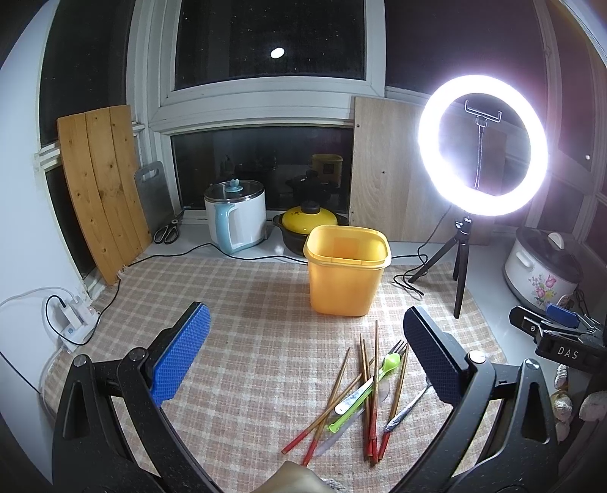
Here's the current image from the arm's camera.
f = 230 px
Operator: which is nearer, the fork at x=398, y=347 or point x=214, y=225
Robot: The fork at x=398, y=347 is nearer the lens.
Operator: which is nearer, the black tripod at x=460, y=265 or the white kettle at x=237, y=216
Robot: The black tripod is nearer the lens.
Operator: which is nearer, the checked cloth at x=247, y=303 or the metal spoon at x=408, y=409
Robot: The metal spoon is nearer the lens.
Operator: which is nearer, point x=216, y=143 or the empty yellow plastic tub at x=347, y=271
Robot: The empty yellow plastic tub at x=347, y=271 is nearer the lens.
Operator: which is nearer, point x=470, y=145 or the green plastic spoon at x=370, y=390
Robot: The green plastic spoon at x=370, y=390 is nearer the lens.
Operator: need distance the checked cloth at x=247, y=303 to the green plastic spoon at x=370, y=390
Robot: Roughly 29.0 centimetres.
